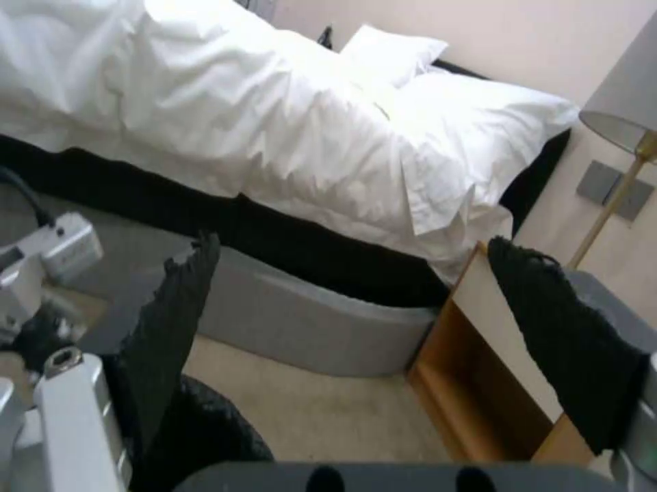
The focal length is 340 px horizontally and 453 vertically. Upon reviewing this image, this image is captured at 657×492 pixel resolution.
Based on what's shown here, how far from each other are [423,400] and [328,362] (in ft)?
1.202

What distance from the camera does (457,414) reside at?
102.8 centimetres

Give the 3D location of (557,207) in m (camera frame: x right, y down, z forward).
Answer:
(0.796, -0.107, 1.157)

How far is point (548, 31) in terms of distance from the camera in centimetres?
132.2

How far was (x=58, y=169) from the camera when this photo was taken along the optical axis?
591 millimetres

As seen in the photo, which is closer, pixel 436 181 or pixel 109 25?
pixel 109 25

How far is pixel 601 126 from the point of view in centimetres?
90.5

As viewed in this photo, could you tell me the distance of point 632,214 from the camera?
997mm

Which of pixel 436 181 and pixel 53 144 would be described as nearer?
pixel 53 144

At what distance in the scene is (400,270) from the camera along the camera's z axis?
3.255 feet

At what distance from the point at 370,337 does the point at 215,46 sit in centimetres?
68.2

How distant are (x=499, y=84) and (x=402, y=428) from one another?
1.024m

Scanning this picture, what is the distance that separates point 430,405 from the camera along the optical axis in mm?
1059

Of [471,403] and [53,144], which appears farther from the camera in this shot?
[471,403]

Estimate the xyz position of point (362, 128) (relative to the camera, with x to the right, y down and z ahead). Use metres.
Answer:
(0.075, -0.210, 0.775)

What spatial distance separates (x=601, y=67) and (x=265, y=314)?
4.252 ft

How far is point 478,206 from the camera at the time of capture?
1.048 metres

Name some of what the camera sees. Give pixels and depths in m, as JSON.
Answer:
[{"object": "wooden nightstand", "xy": [480, 382], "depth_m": 1.230}]
